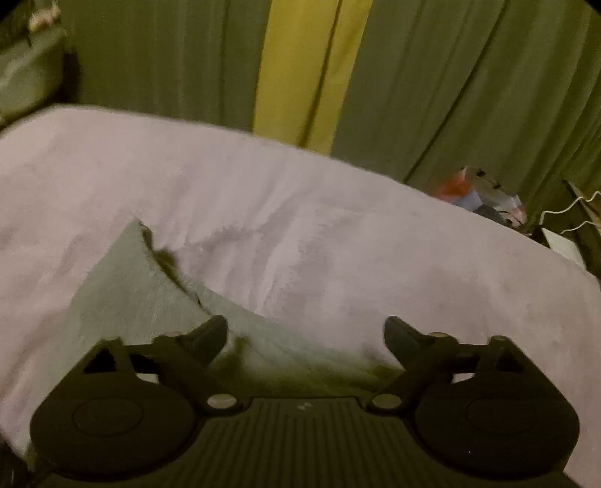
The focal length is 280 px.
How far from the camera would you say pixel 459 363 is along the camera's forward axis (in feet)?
0.237

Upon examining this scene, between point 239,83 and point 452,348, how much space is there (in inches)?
45.13

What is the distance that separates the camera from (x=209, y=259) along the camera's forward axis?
0.250m

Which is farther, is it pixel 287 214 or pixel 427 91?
pixel 427 91

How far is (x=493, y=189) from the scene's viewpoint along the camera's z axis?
781mm

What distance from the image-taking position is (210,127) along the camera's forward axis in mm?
425

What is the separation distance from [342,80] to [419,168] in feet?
1.577

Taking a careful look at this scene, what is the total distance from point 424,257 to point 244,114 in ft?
3.281

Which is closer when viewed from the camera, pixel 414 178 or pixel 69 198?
pixel 69 198

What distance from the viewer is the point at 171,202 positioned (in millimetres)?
290

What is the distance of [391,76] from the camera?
77.1 cm

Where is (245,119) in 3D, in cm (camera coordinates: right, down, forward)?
(-24.4, -57.5, 103.0)

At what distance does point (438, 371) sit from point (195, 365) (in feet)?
0.226

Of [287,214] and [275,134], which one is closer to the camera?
[287,214]

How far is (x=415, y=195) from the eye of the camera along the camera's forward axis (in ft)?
1.282

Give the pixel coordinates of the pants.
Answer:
(150, 293)

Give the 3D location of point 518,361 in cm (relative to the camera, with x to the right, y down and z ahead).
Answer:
(6.6, 3.2, 6.3)

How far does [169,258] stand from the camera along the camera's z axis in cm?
24.1
